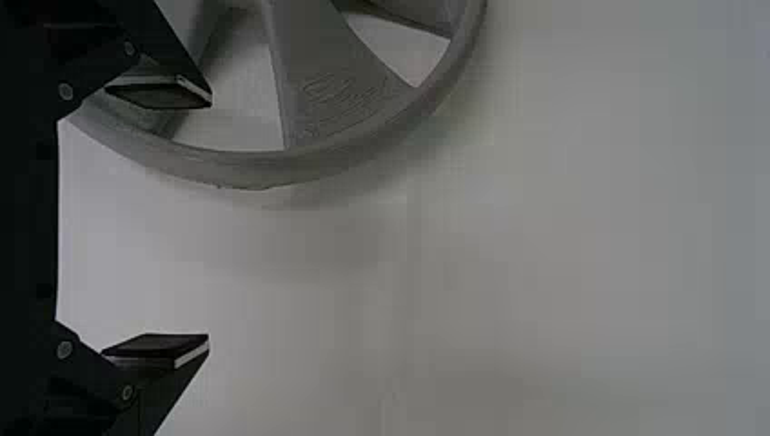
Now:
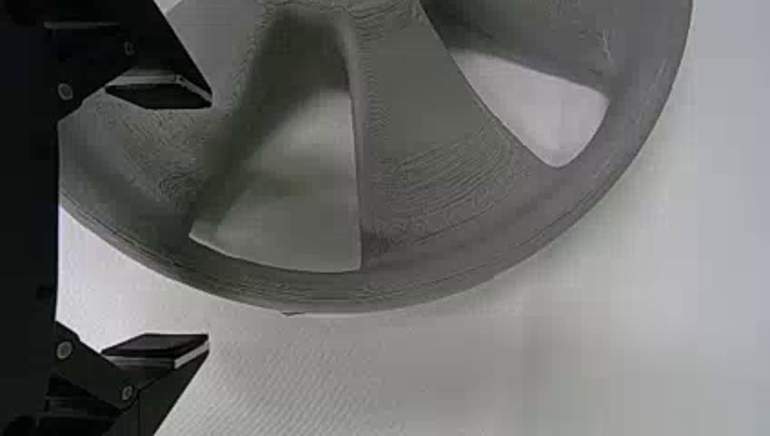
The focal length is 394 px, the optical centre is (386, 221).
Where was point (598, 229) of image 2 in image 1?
[453, 132]
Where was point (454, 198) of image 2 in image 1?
[343, 107]
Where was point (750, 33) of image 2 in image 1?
out of view
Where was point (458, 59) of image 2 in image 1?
[344, 17]
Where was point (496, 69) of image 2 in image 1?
[372, 24]
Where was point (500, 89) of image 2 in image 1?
[375, 38]
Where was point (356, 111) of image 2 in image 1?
[268, 50]
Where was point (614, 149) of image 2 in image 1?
[438, 61]
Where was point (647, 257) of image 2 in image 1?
[488, 149]
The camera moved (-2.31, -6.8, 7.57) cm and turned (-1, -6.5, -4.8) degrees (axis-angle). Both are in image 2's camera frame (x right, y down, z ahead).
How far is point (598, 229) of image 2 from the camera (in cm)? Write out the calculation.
Match in image 1: (453, 132)
Lens distortion: small
Corrected for the turn = (453, 132) rotated by (1, 6.5, 4.8) degrees = (508, 130)
Parallax in y = 130 − 229 = -99 px
Pixels from centre = 130 − 221 = -91 px
Depth = (focal length × move down − pixels from centre × move ahead) / parallax = (394 × (-6.8) − (-91) × 7.57) / (-99) = (-2679.2 − (-688.87)) / (-99) = -1990.33 / (-99) = 20.1 cm
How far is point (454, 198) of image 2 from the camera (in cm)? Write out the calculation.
Match in image 1: (343, 107)
Lens distortion: small
Corrected for the turn = (343, 107) rotated by (1, 6.5, 4.8) degrees = (398, 99)
Parallax in y = 99 − 198 = -99 px
Pixels from centre = 99 − 221 = -122 px
Depth = (focal length × move down − pixels from centre × move ahead) / parallax = (394 × (-6.8) − (-122) × 7.57) / (-99) = (-2679.2 − (-923.54)) / (-99) = -1755.66 / (-99) = 17.7 cm
